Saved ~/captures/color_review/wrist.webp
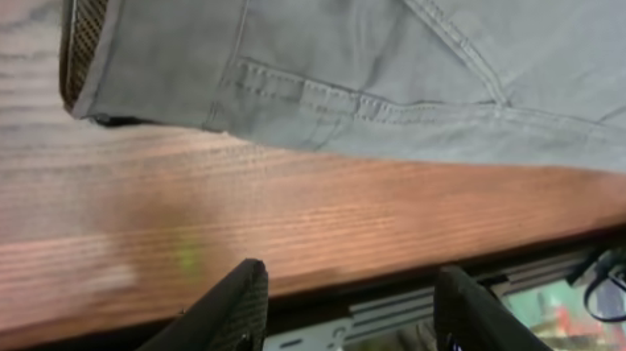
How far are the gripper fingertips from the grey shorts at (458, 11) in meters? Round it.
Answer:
approx. 0.14 metres
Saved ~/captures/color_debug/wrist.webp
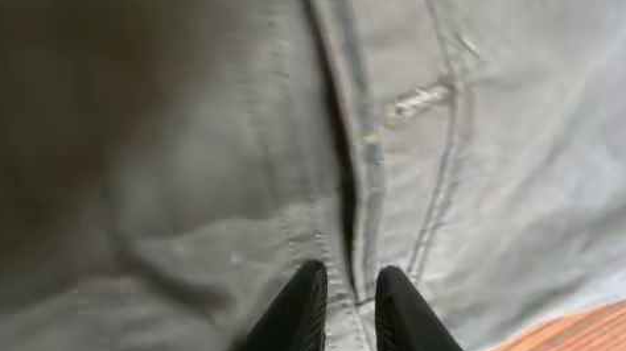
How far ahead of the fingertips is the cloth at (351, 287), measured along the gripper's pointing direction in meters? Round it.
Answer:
approx. 0.04 metres
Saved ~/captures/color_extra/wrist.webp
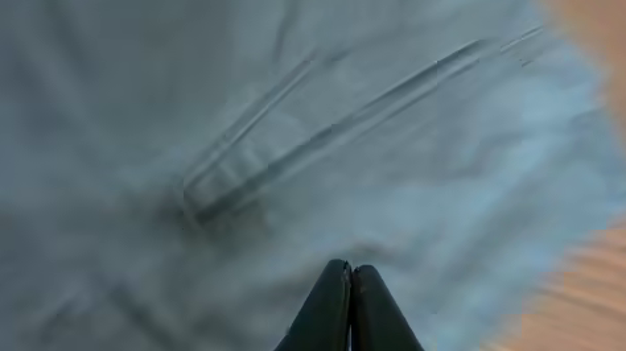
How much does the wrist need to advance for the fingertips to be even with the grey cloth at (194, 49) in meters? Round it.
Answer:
approx. 0.14 metres
